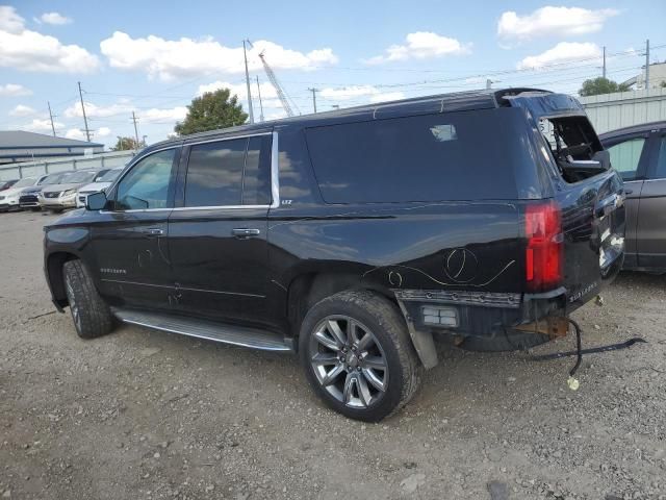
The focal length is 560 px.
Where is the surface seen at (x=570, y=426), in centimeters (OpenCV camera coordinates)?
(138, 102, 322)

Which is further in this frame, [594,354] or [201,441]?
[594,354]

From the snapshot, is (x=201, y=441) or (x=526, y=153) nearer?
(x=526, y=153)

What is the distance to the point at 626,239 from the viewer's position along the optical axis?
5.39 meters

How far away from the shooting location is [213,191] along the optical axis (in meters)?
4.06

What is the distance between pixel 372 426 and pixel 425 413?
369mm

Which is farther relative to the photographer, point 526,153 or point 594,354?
point 594,354

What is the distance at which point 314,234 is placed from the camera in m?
3.41

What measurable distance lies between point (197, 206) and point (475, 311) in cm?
222

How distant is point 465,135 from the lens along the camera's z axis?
296 centimetres

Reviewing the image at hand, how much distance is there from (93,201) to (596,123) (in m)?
17.9

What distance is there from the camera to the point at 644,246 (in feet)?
17.3

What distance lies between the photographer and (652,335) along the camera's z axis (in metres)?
4.42

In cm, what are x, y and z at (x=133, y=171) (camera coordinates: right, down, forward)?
(-171, -67, 476)

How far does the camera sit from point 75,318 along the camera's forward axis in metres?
5.37

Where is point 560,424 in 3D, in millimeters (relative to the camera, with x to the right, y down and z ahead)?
(1334, 1023, 3258)

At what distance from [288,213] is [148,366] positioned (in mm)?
2042

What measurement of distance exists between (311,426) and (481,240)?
159 centimetres

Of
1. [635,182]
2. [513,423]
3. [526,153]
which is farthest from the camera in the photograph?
[635,182]

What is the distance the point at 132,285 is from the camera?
4.74 meters

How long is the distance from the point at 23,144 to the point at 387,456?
80407mm

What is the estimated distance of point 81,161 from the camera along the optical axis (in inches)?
1550

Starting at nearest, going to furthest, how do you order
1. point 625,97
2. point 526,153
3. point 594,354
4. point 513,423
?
point 526,153, point 513,423, point 594,354, point 625,97
